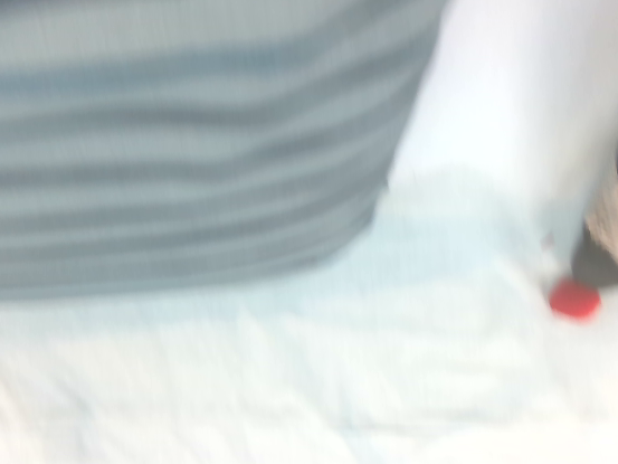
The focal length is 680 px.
What is the depth value of the spot at x=83, y=312? Use inches. A rough figure will do. Reply in plain English.
=> Depth: 20 inches.
what is distance between the spot at x=492, y=379 and the spot at x=83, y=312
Use inches. A rough figure will do. Reply in plain English.
=> It comes to 12 inches.
Tell me the distance between the camera and the spot at x=425, y=367. Use inches. A rough figure will do. Reply in plain English.
=> It's about 20 inches away.
